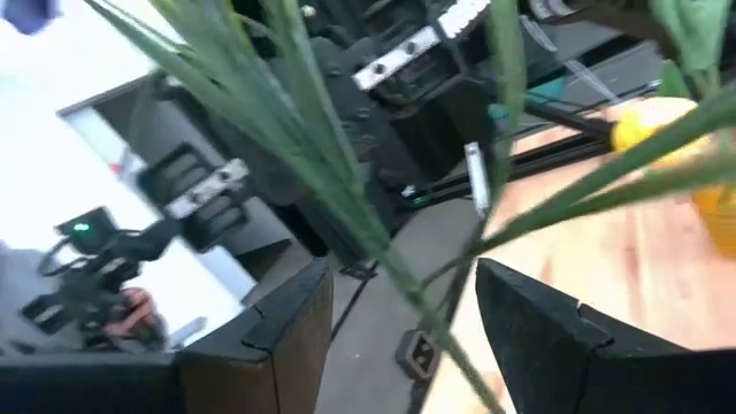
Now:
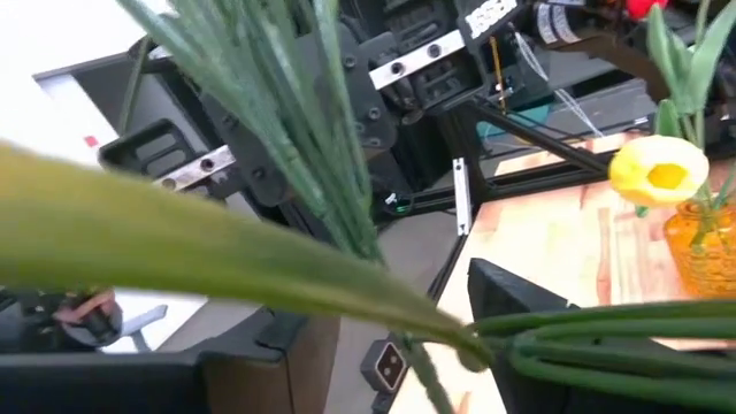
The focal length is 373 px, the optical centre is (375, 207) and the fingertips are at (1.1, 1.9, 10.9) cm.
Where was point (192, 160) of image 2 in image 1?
[211, 174]
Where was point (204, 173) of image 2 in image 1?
[223, 184]
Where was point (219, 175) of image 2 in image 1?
[237, 185]
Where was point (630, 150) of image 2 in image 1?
[630, 116]
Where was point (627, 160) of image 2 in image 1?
[628, 126]
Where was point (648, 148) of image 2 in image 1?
[646, 113]
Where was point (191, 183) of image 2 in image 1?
[212, 195]
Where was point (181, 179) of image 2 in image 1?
[203, 193]
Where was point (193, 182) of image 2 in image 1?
[214, 193]
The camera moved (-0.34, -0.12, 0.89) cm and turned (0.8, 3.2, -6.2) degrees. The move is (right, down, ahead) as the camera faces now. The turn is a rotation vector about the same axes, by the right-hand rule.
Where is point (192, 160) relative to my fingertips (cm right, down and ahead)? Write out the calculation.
Same point in image 1: (211, 174)
Lens distortion: small
Without the rotation = (211, 174) rotated by (-0.8, -3.2, 6.2) degrees = (190, 159)
Parallax in x = 190 - 192 = -2 px, too small to triangulate
Depth by eye: about 18.2 cm
Right of the camera = (x - centre x) * depth / focal length = (192 - 375) * 18.2 / 373 = -8.9 cm
Down from the camera = (y - centre y) * depth / focal length = (160 - 207) * 18.2 / 373 = -2.3 cm
From the fingertips = (right, down, depth) - fingertips = (-8.9, -2.3, 18.2) - (1.1, 1.9, 10.9) = (-10.0, -4.2, 7.3) cm
Would closing now pinch that exact spot? no
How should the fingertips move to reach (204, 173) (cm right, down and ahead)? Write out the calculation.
Same point in image 1: (223, 184)
Lens distortion: small
Without the rotation = (223, 184) rotated by (-0.8, -3.2, 6.2) degrees = (202, 171)
Parallax in x = 202 - 204 = -2 px, too small to triangulate
Depth by eye: about 17.7 cm
Right of the camera = (x - centre x) * depth / focal length = (204 - 375) * 17.7 / 373 = -8.1 cm
Down from the camera = (y - centre y) * depth / focal length = (173 - 207) * 17.7 / 373 = -1.6 cm
From the fingertips = (right, down, depth) - fingertips = (-8.1, -1.6, 17.7) - (1.1, 1.9, 10.9) = (-9.2, -3.5, 6.8) cm
Would closing now pinch that exact spot? no
